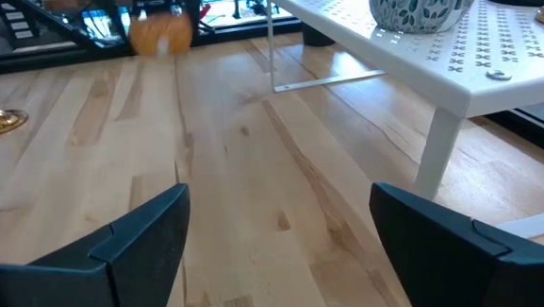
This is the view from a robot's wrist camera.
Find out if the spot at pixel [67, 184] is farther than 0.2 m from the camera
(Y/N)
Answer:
Y.
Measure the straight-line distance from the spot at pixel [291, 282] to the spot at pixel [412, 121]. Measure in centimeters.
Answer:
25.2 cm.
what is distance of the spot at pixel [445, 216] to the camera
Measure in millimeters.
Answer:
79 mm.
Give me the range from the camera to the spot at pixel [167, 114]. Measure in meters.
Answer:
0.401 m.
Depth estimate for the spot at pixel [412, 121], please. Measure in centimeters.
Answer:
36.7 cm.
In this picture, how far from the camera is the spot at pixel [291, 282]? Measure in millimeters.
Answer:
208 mm.
